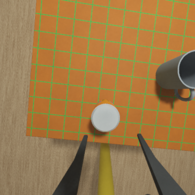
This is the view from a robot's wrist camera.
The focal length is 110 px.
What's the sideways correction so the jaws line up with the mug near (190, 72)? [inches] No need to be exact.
Right 10 in
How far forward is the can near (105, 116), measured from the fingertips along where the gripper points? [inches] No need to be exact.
4 in
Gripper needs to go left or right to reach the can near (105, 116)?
Left
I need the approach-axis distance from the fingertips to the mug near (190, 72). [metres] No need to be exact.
0.21 m
